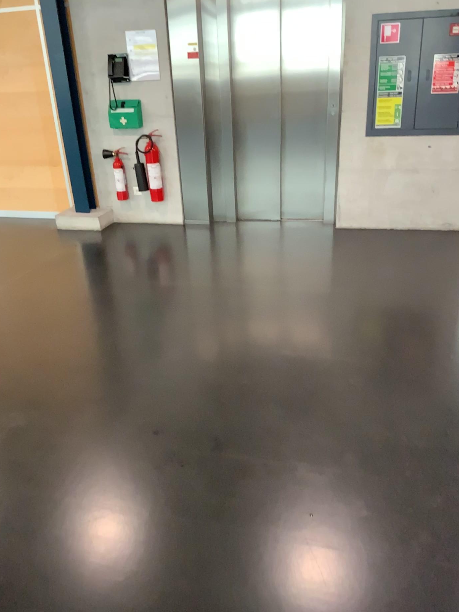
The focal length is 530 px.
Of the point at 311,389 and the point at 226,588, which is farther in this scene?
the point at 311,389

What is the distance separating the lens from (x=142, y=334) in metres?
3.29

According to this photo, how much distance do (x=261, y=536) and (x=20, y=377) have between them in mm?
1669

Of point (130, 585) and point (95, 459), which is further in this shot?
point (95, 459)

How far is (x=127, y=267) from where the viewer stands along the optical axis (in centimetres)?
437

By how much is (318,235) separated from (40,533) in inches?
146

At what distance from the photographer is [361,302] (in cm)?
355

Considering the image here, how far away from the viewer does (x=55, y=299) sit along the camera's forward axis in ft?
12.6

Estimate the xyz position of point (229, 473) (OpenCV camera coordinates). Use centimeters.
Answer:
(0, 68, 216)

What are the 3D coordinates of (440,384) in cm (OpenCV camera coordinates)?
(105, 39, 265)

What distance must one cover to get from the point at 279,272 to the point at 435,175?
5.89 ft

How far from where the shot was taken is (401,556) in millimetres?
1776

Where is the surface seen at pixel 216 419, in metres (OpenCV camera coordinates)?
(-0.06, 0.53, 2.49)

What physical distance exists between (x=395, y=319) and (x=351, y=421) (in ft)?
3.56

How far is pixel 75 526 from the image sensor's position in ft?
6.38

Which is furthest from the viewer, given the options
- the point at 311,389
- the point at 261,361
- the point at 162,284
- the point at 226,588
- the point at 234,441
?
the point at 162,284

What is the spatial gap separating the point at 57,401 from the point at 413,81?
3.80 m

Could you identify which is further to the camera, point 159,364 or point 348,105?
point 348,105

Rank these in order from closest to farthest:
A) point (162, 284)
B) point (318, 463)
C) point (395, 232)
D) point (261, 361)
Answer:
point (318, 463) < point (261, 361) < point (162, 284) < point (395, 232)

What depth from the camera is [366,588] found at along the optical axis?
5.50 ft

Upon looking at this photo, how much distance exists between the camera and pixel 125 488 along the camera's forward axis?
6.90ft

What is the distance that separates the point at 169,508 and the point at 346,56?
160 inches

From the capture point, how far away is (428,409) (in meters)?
2.48
